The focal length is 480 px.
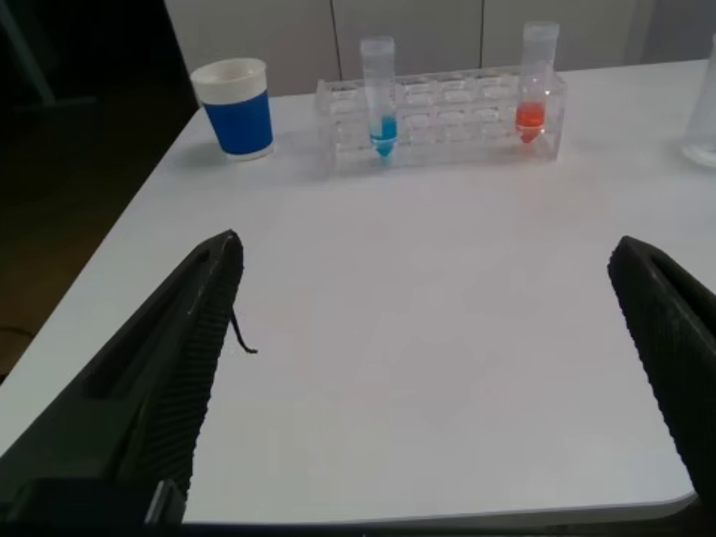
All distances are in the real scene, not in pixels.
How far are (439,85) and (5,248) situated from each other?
2092 millimetres

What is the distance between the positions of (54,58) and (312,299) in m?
3.771

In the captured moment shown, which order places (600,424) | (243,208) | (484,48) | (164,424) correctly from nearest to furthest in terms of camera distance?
1. (164,424)
2. (600,424)
3. (243,208)
4. (484,48)

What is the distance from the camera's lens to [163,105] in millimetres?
2971

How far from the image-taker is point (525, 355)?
30.1cm

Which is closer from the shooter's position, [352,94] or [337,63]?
[352,94]

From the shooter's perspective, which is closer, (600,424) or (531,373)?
(600,424)

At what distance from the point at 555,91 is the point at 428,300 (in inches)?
9.95

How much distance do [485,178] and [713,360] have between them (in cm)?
40.7

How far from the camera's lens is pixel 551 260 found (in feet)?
1.196

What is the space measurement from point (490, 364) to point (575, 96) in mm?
441

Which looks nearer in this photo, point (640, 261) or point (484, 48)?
point (640, 261)

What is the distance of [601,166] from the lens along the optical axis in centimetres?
45.9

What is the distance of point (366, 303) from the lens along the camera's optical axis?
0.354 metres

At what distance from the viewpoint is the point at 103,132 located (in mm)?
2764

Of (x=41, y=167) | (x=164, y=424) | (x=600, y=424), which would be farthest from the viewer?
(x=41, y=167)

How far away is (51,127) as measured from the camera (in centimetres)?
290.8

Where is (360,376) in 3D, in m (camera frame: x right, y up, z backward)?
(0.002, -0.068, -0.305)

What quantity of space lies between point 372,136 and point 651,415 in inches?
13.23

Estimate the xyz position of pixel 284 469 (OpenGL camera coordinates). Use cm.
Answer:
(-4.0, -11.0, -26.6)

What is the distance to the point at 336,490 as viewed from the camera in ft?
0.831

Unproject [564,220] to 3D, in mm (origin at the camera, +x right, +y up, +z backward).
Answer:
(176, 41, -400)

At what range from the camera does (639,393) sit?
0.272 m
